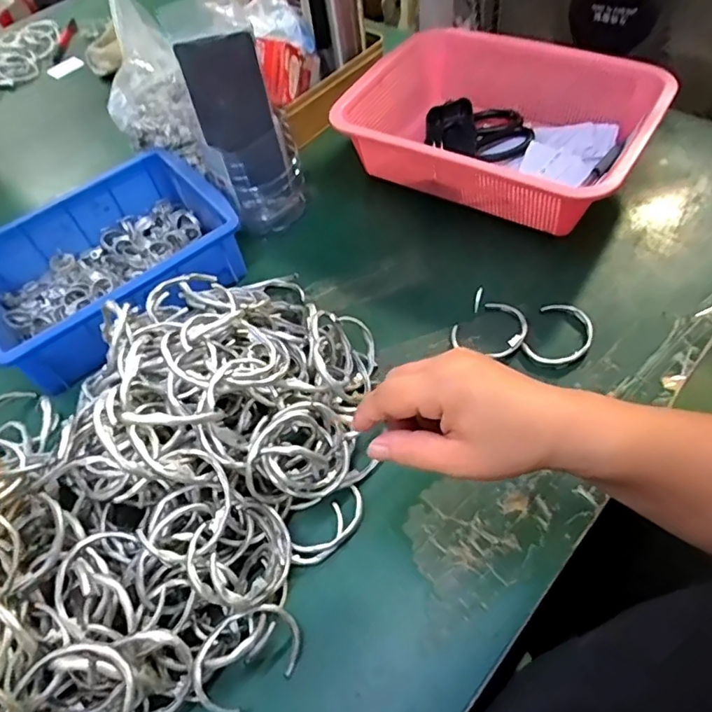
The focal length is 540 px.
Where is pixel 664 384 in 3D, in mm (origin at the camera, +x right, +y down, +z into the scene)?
(250, 23, 434)

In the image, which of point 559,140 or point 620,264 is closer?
point 620,264

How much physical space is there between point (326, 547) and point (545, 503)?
16.0 cm

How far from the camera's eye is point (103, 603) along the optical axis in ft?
1.06

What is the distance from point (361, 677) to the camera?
34.1cm

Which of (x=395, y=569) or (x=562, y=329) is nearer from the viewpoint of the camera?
(x=395, y=569)

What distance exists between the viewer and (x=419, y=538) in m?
0.39

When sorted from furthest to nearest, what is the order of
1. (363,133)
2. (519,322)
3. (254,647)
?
(363,133) → (519,322) → (254,647)

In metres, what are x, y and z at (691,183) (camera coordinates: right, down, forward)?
(0.345, -0.178, 0.553)

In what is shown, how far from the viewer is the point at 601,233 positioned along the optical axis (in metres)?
0.50

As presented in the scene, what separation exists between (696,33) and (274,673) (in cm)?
86.8

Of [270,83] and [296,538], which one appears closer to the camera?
[296,538]

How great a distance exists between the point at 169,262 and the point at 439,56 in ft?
1.29

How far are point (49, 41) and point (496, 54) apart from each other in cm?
73.5

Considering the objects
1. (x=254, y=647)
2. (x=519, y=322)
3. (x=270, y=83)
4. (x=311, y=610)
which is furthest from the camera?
(x=270, y=83)

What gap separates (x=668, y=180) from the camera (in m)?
0.58

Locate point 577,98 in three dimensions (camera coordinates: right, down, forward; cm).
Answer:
(24.2, -28.1, 58.7)

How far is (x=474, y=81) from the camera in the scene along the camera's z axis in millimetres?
640

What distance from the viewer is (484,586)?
0.36 m

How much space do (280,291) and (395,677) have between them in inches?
13.60

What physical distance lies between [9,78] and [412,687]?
3.244 ft

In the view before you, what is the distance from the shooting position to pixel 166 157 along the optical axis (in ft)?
1.87

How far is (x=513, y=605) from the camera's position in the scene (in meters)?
0.35
